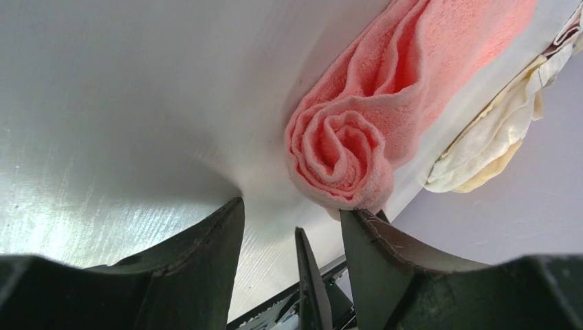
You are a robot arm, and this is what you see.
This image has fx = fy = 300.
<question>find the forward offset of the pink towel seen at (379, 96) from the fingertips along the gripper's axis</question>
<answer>2.1 centimeters</answer>
